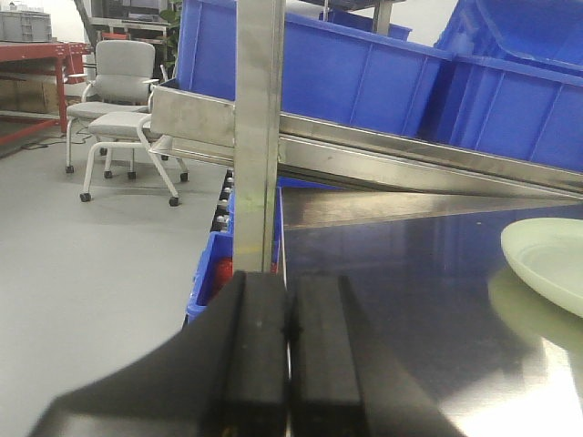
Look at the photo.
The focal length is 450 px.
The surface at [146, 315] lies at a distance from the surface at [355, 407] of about 5.2 ft.
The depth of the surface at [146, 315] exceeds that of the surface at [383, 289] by 3.7 ft.
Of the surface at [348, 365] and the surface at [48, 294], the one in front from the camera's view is the surface at [348, 365].
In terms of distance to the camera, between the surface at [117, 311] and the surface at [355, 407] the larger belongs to the surface at [117, 311].
